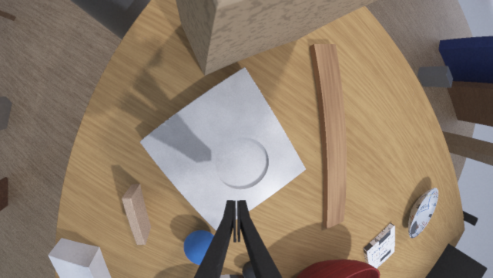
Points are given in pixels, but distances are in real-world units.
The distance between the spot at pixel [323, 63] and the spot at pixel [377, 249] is 36.2 centimeters.
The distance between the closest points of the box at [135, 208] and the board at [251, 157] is 3.5 centimeters.
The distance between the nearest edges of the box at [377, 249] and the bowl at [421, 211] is 3.6 centimeters.
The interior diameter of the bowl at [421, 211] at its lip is 12.0 centimeters.
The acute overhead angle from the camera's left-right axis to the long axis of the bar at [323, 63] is 80 deg.
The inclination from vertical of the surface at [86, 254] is 0 deg.
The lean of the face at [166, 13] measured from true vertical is 90 deg.
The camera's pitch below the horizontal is 73 deg.
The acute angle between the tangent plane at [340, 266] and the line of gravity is 24 deg.
